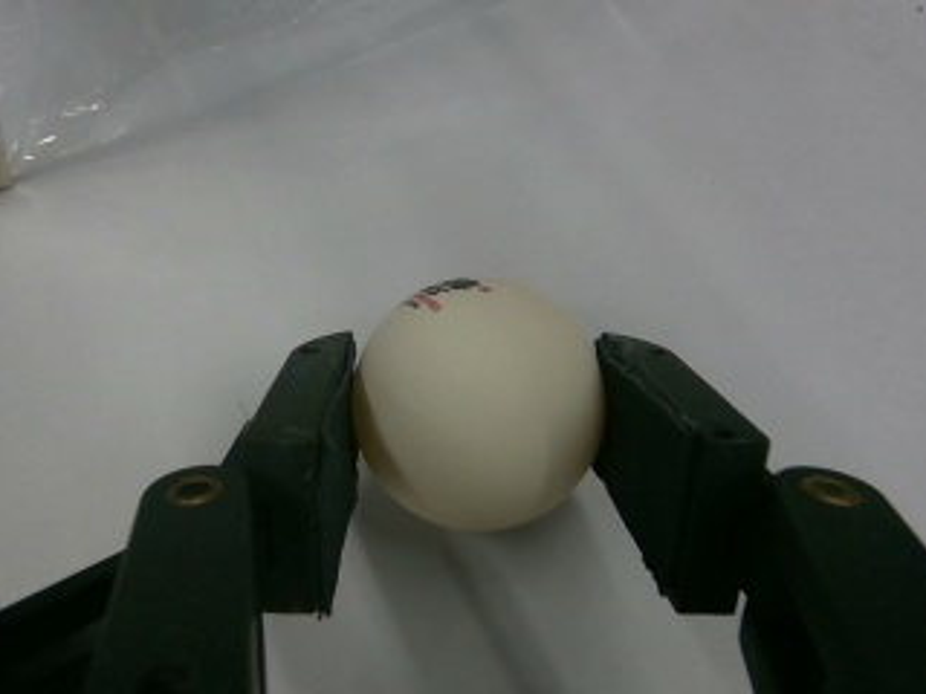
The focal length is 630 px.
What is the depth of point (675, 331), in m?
0.131
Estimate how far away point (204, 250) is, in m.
0.132
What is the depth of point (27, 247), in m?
0.130
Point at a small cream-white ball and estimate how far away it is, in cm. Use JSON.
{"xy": [478, 400], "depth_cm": 7.1}
